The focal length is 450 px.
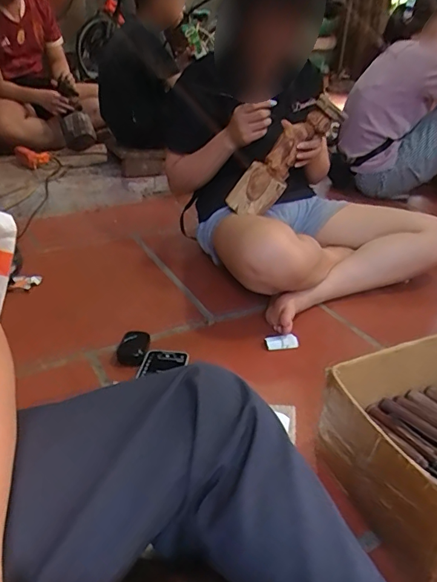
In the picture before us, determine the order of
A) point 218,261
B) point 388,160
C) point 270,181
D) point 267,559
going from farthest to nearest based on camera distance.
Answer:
point 388,160 > point 218,261 > point 270,181 > point 267,559

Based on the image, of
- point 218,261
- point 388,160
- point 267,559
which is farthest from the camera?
point 388,160

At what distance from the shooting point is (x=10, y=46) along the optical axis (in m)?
1.792

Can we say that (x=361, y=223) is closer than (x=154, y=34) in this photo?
Yes

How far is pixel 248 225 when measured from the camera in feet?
3.163

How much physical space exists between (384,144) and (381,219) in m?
0.501

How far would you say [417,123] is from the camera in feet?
4.695

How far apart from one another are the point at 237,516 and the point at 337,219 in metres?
0.916

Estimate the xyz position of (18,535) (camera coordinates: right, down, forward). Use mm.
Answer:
(-144, 177, 327)

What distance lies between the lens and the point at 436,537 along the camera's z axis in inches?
17.19

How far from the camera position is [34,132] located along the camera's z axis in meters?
1.778

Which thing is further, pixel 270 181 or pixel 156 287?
pixel 156 287

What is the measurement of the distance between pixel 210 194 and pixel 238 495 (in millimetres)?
816

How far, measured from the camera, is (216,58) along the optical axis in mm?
1373

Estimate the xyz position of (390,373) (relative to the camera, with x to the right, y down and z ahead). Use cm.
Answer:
(24.3, 11.7, 64.3)

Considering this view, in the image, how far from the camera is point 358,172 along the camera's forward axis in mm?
1615

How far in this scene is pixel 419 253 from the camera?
1046 mm

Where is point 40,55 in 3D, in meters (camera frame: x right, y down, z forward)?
(-0.722, -0.952, 1.835)

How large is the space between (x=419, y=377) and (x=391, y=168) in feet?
3.660

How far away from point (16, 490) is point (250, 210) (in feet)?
2.497

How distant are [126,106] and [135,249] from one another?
62.2 cm

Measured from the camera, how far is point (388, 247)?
1.073 m

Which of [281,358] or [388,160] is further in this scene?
[388,160]
